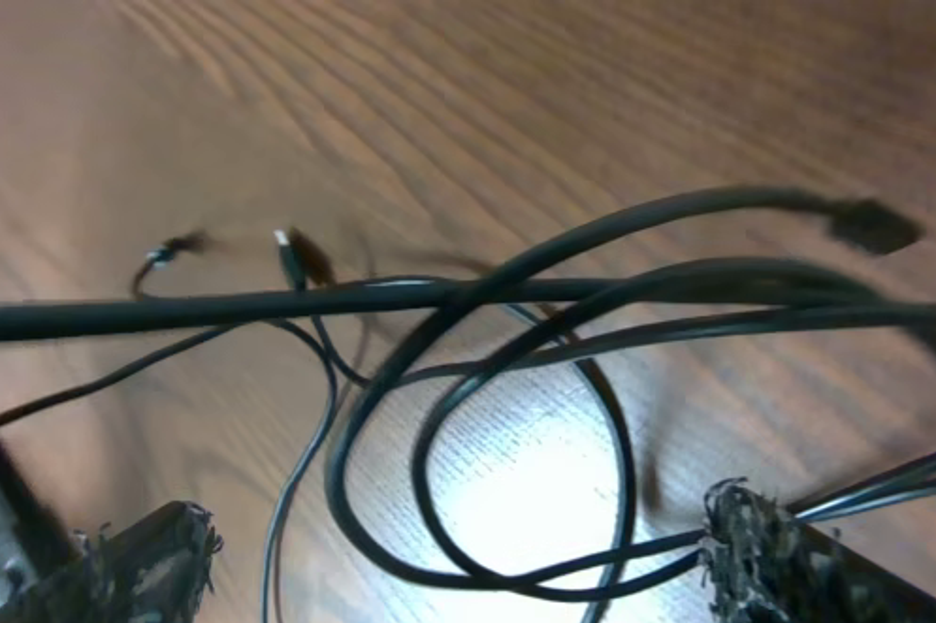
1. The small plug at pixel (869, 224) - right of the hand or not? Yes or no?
Yes.
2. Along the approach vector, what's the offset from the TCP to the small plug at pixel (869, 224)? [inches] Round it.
5 in forward.
